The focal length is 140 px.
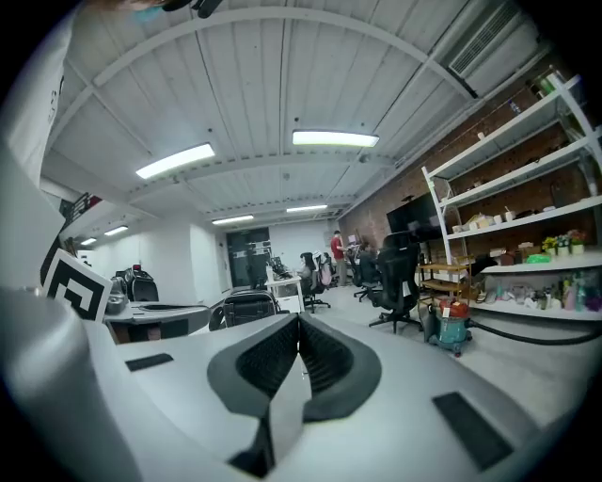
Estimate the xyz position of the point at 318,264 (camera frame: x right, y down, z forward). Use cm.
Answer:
(36.6, 36.0, 268.3)

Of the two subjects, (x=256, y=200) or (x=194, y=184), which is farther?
(x=256, y=200)

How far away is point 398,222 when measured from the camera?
2.38m

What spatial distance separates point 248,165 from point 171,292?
3.57 meters

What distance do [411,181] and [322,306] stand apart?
3.15 meters

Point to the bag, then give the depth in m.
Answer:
(241, 306), 0.584 m

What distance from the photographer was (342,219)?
4898 millimetres

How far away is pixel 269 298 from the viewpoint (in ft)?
1.97

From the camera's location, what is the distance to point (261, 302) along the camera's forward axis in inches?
23.33

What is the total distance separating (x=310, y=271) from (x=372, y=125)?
2.69 meters

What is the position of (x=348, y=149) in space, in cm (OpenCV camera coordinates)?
(90.4, -176.0, 225.0)

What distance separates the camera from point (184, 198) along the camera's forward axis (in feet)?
9.20

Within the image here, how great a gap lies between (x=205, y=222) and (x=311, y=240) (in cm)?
355.6

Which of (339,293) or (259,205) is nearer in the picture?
(339,293)

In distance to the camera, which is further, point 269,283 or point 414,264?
point 269,283

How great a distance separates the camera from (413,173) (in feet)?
7.08

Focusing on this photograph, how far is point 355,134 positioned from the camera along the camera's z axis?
58.35 inches

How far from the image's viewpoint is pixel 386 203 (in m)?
3.12
